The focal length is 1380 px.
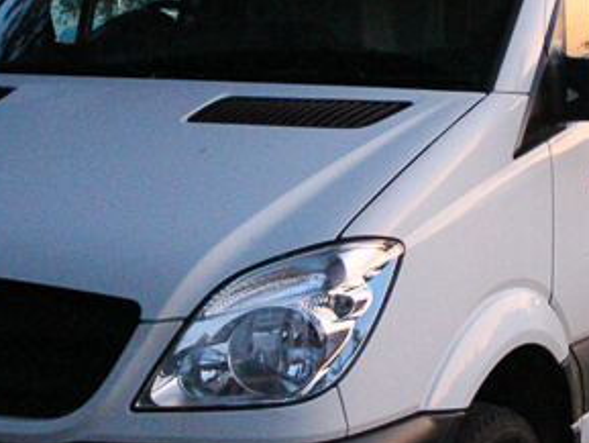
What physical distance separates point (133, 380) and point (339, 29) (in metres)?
1.36

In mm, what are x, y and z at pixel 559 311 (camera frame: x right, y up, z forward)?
(721, -247, 3753)

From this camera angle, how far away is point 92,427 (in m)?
2.93

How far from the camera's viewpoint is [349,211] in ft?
9.87

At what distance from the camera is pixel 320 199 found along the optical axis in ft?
9.97

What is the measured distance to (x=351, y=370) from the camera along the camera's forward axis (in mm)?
2924

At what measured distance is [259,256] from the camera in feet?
9.64

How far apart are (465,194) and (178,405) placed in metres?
0.86

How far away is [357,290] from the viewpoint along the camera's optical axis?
2.96 m

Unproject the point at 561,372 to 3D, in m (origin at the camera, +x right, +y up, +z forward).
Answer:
(0.72, -0.41, 3.71)

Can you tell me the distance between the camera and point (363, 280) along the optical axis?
9.76ft

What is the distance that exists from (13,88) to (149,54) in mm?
388

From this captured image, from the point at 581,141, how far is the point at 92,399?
5.25ft

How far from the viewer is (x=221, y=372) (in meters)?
2.90

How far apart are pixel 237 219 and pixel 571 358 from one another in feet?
3.98

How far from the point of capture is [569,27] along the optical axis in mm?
3820

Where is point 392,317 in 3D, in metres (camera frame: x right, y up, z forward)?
(0.21, -0.21, 3.01)
